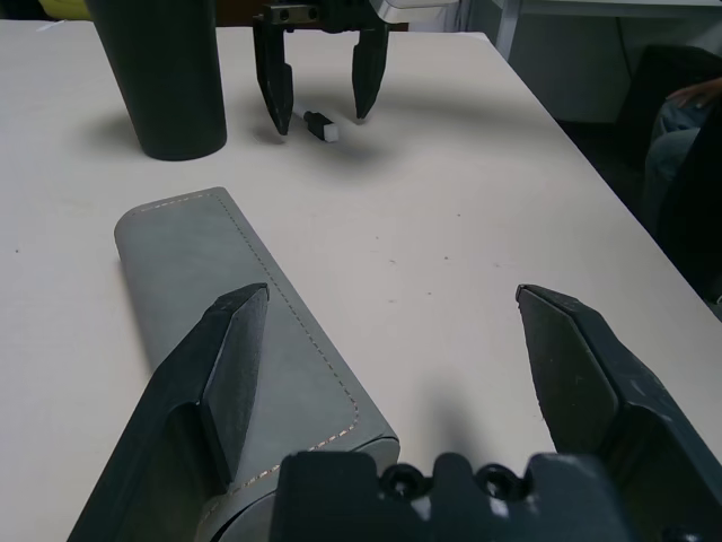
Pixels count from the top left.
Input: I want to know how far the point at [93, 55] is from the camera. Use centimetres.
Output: 48.6 cm
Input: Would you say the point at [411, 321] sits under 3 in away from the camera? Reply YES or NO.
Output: NO
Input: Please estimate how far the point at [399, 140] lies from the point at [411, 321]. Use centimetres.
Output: 18.7 cm
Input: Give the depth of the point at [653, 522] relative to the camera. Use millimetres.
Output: 69 mm
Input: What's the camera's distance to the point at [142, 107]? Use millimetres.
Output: 276 mm
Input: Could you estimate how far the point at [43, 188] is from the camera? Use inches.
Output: 10.6 in
